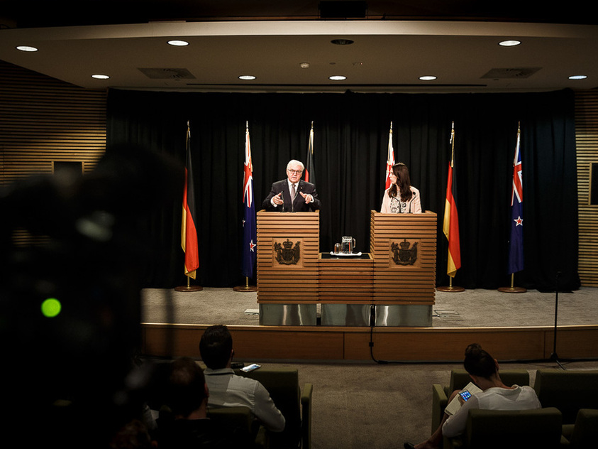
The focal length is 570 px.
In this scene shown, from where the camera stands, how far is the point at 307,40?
17.8 ft

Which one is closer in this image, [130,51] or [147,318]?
[147,318]

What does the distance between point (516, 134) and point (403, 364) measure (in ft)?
13.4

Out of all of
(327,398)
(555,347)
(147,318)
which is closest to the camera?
(147,318)

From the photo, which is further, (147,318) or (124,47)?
(124,47)

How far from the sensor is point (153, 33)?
5267 mm

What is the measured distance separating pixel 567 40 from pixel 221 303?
4857 millimetres

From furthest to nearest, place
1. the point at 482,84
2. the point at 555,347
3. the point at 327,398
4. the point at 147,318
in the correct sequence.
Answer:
1. the point at 482,84
2. the point at 555,347
3. the point at 327,398
4. the point at 147,318

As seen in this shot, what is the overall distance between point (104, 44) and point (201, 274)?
148 inches

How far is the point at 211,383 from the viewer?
2988 mm

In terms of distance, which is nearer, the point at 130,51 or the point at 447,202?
the point at 130,51

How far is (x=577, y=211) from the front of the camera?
806 cm

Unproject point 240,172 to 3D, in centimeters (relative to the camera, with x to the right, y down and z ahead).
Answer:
(-86, -77, 836)

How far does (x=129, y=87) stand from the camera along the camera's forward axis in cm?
812

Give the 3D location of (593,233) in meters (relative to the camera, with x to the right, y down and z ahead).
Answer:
(4.34, 0.13, 8.24)

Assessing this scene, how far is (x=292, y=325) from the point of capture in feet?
19.4

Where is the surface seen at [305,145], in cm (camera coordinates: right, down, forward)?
(9, -115, 826)

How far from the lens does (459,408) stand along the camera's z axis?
304 cm

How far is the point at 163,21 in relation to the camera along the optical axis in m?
5.63

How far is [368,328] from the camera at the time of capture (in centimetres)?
580

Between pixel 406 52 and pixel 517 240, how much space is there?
3.45 m

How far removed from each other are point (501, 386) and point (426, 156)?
5574mm

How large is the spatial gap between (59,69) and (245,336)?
398cm
